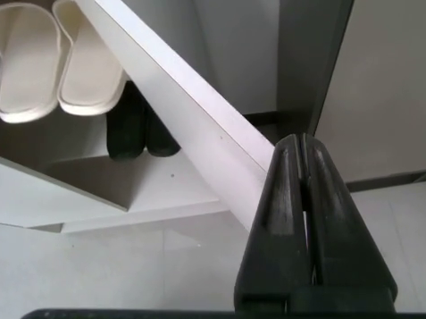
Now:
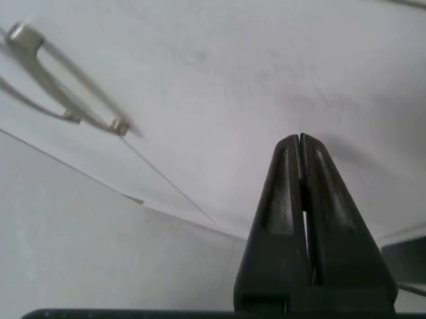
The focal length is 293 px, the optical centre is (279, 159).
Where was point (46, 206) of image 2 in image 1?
out of view
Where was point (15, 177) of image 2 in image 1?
out of view
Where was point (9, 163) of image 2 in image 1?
out of view
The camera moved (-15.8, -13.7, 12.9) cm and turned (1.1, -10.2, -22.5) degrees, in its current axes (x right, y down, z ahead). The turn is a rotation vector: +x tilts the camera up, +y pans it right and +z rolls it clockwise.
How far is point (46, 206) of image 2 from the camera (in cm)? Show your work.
Same point in image 1: out of view, so can't triangulate
Depth ~ 86.9 cm
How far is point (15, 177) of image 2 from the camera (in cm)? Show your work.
Same point in image 1: out of view, so can't triangulate
Depth ~ 89.6 cm
